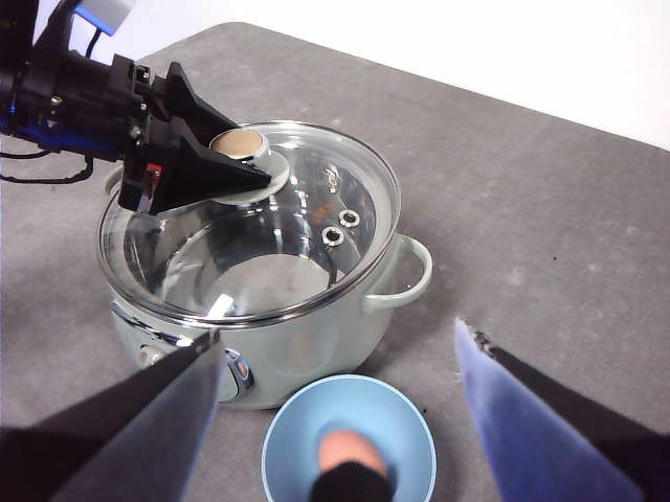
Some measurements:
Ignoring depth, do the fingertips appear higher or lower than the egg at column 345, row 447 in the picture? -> The fingertips are higher in the picture.
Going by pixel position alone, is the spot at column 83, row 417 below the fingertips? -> Yes.
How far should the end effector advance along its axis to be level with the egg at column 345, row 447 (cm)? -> 15.7 cm from the fingertips.
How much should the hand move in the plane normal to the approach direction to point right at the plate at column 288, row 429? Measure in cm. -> Shift 4.1 cm to the left and 18.1 cm down.
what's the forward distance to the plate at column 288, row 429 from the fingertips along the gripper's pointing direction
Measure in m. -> About 0.166 m, forward only.
